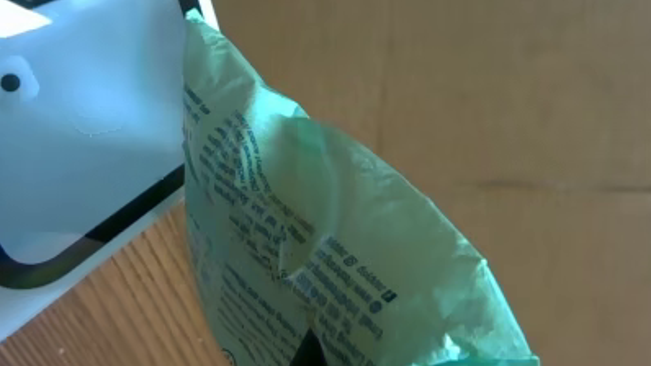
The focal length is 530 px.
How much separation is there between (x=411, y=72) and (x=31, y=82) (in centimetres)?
15.0

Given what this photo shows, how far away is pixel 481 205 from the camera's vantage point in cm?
25.9

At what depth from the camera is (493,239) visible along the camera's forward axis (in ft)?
0.88

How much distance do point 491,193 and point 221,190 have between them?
17.8cm

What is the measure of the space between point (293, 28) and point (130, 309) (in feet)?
0.52

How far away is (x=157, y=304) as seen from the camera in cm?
29.1

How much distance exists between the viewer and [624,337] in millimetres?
275

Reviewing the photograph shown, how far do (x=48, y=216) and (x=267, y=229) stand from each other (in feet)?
0.25

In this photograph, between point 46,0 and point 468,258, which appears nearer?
point 468,258

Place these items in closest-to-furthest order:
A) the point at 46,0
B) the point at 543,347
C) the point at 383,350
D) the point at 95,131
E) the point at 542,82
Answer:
the point at 383,350, the point at 46,0, the point at 95,131, the point at 542,82, the point at 543,347

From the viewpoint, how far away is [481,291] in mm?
78

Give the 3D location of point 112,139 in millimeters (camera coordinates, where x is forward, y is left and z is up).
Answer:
(153, 59, 12)

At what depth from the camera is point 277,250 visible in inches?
3.74

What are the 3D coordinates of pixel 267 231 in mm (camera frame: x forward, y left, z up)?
(97, 10, -9)

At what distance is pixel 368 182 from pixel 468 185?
176mm

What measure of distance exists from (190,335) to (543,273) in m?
0.20

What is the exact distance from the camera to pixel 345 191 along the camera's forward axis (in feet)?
0.30

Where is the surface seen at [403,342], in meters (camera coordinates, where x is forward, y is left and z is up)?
(0.076, -0.011, -0.023)

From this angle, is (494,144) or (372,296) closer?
(372,296)

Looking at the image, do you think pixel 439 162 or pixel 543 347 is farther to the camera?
pixel 543 347

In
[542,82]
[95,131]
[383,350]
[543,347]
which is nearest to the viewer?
[383,350]

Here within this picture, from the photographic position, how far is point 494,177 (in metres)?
0.25

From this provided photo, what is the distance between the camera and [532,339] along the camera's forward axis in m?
0.30
